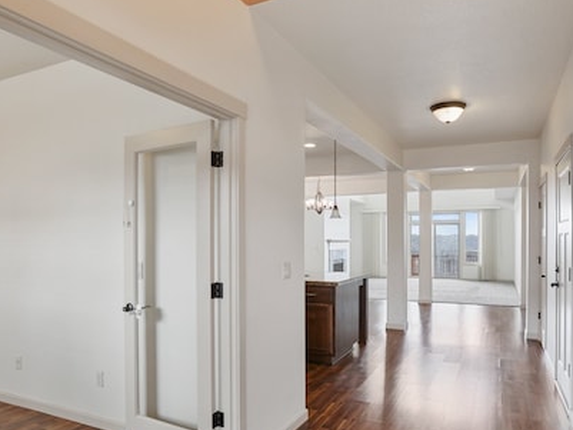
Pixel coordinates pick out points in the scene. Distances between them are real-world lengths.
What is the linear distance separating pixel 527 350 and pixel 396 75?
3873 mm

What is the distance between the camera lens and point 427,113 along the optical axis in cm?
469

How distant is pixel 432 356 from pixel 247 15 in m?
4.20

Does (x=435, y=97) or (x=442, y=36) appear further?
(x=435, y=97)

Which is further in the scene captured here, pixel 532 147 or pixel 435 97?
pixel 532 147

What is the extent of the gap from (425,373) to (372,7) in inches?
138

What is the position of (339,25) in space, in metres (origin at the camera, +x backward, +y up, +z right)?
(-2.77, 1.24, 0.36)

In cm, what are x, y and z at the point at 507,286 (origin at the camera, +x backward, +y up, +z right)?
(-1206, -214, 664)

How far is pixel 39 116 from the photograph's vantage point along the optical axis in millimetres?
3600

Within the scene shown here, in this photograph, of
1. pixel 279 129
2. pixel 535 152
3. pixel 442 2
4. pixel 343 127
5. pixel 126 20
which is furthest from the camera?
pixel 535 152

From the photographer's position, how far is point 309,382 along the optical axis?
4093 mm

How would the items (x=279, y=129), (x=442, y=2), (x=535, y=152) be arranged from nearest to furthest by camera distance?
1. (x=442, y=2)
2. (x=279, y=129)
3. (x=535, y=152)

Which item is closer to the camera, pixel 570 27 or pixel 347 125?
pixel 570 27

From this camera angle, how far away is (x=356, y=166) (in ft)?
24.7

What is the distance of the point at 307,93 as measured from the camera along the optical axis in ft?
11.0

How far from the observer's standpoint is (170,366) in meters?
2.83

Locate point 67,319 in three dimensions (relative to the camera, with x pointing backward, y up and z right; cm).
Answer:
(-336, -83, -172)

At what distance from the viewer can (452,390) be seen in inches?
147

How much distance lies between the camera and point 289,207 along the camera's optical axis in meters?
3.02

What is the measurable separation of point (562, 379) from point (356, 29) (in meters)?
3.45

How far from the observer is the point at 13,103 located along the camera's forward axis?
378 centimetres

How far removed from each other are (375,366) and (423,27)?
3.46m

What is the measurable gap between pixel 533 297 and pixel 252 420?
15.8 feet
